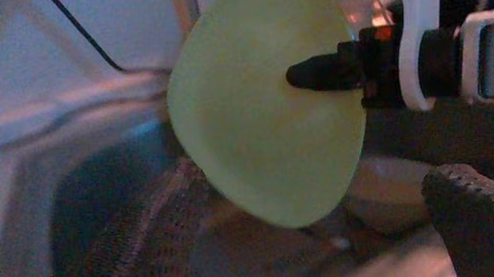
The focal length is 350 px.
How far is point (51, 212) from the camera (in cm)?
31.4
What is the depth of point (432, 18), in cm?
22.2
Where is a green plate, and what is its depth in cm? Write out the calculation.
Location: (276, 145)
Endpoints: (208, 9), (347, 186)
Apparent size = √((347 - 208)² + (186 - 9)²) = 225 px
Real size ≈ 20.0 cm
Depth = focal length × real size / apparent size = 350 × 20.0 / 225 = 31.1 cm
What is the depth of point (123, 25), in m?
0.49
